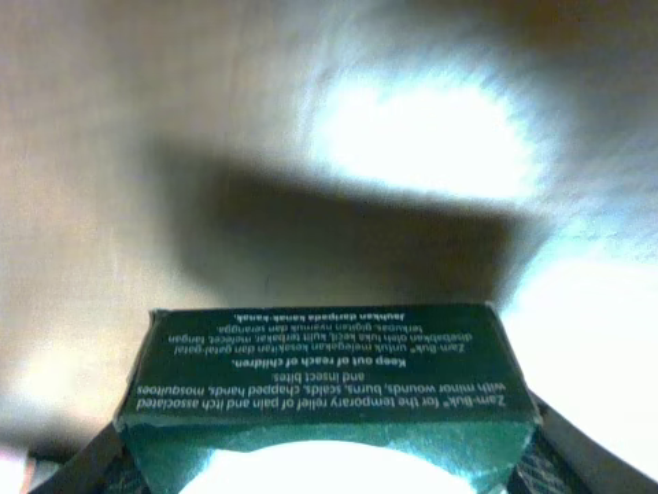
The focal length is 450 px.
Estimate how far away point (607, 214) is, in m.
0.06
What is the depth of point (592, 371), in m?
0.10
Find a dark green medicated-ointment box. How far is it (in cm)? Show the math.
Location: (326, 398)
Opposite edges: (125, 397), (529, 397)
Apparent span = 529 − 125 = 404 px
True span ≈ 5.4 cm
Distance = focal length × true span ÷ apparent span = 450 × 5.4 ÷ 404 = 6.0 cm
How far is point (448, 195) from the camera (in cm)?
6.6
